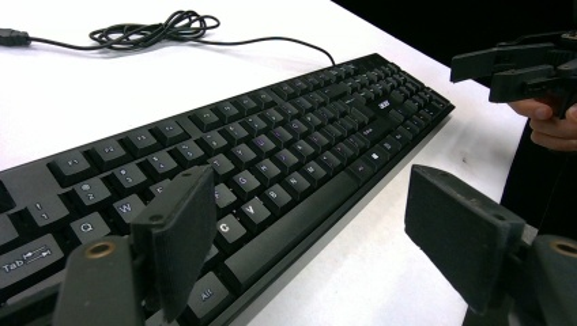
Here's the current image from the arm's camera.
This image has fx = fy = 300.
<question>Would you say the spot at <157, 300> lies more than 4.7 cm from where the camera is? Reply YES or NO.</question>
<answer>YES</answer>
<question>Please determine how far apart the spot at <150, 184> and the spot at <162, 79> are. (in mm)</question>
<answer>A string stretched from the spot at <150, 184> to the spot at <162, 79> would measure 135 mm.</answer>
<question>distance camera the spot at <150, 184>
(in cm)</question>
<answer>In camera coordinates, the spot at <150, 184> has a depth of 16.3 cm.</answer>
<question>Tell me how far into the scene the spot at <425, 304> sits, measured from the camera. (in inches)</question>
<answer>The depth of the spot at <425, 304> is 7.1 in.</answer>
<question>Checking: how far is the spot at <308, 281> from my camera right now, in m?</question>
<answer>The spot at <308, 281> lies at roughly 0.170 m from the camera.</answer>
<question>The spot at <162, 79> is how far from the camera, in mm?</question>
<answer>Along the camera's viewing axis, the spot at <162, 79> is 261 mm out.</answer>
